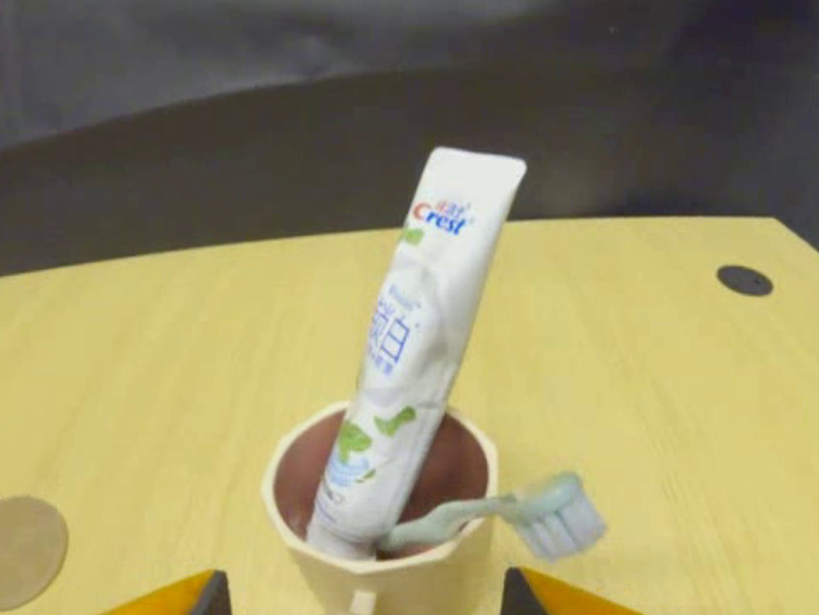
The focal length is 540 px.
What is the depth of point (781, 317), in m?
0.328
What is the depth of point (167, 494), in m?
0.285
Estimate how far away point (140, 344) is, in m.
0.412
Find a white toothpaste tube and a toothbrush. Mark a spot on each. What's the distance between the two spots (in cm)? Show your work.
White toothpaste tube: pixel (469, 181), depth ≈ 13.9 cm
Toothbrush: pixel (551, 514), depth ≈ 8.2 cm
Offset across the image ≈ 8.3 cm
Depth offset = 13.9 - 8.2 = 5.7 cm
Distance = √(offset across the image² + depth offset²) = √(8.3² + 5.7²) = 10.1 cm
